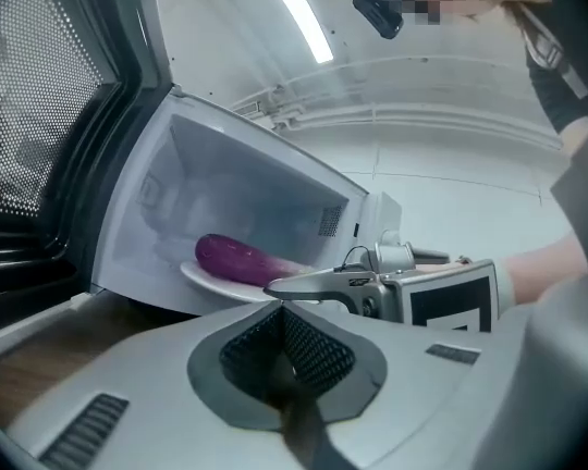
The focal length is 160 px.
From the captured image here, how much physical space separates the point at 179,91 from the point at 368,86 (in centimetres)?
283.1

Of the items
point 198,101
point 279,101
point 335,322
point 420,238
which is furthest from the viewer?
point 279,101

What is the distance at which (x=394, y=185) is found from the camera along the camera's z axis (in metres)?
1.883

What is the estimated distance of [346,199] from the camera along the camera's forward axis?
260mm

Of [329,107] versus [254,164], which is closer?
[254,164]

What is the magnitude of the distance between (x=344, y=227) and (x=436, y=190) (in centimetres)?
222.5

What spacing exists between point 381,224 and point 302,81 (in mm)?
3001

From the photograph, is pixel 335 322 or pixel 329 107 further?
pixel 329 107

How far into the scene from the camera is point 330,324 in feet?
0.250

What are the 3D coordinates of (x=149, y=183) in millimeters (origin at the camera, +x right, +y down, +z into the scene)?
(-236, -80, 205)

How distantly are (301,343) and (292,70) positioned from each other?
120.86 inches

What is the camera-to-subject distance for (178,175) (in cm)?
28.8

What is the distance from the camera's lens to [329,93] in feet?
6.587

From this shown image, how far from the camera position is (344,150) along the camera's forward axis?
2.302 m

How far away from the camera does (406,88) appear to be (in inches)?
60.97

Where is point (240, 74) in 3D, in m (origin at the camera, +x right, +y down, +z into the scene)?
(-0.907, -2.742, 1.965)

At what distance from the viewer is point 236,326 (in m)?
0.074

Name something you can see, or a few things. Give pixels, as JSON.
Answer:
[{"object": "eggplant", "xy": [233, 258]}]
